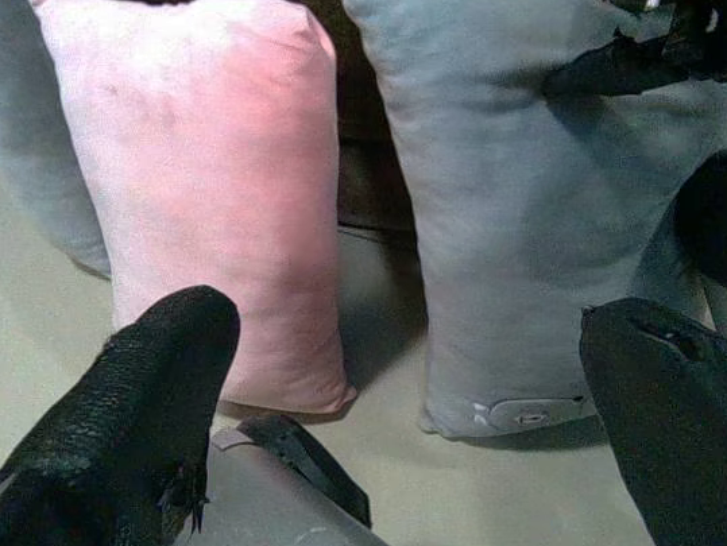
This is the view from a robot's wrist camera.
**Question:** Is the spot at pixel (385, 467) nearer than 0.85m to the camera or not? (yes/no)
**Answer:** yes

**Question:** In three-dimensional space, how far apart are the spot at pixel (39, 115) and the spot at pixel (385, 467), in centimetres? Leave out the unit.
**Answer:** 48.5

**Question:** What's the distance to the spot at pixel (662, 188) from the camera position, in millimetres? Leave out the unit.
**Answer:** 336

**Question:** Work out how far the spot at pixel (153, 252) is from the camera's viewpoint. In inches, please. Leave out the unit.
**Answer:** 17.9

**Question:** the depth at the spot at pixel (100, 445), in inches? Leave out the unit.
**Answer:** 2.3

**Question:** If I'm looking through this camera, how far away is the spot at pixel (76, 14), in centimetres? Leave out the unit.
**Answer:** 42.5

